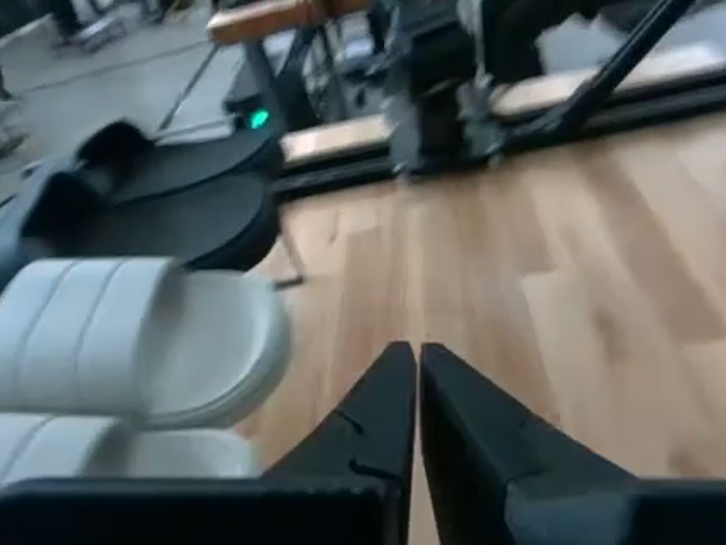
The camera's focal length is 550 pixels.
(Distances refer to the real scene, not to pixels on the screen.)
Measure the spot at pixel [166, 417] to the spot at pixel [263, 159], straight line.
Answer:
20.8 cm
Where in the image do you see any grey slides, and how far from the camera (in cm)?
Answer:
[119, 332], 23.6 cm
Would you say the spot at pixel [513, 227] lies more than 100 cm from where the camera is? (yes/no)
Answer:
no
